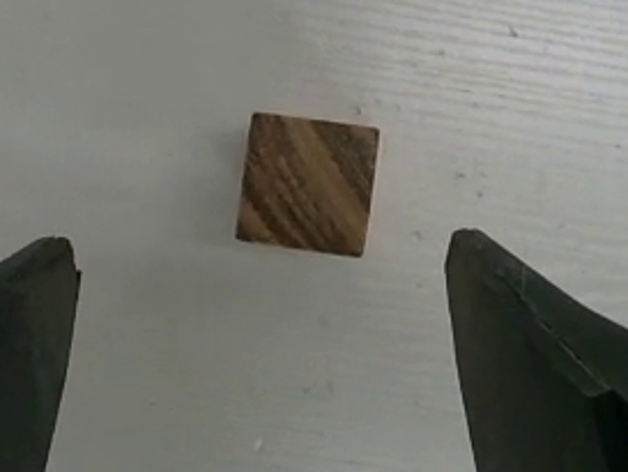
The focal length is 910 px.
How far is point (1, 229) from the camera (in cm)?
26.7
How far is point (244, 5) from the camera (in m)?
0.264
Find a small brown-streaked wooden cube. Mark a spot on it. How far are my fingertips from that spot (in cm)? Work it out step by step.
Where the fingertips would meet: at (260, 253), depth ≈ 14.9 cm
Small brown-streaked wooden cube: at (311, 169), depth ≈ 20.3 cm
Ahead = object depth - fingertip depth = 20.3 - 14.9 = 5.4 cm
Right of the fingertips ≈ 1.0 cm
Down from the fingertips ≈ -1.2 cm
Distance = √(ahead² + right² + down²) = √(5.4² + 1.0² + (-1.2)²) = 5.6 cm
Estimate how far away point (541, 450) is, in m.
0.094
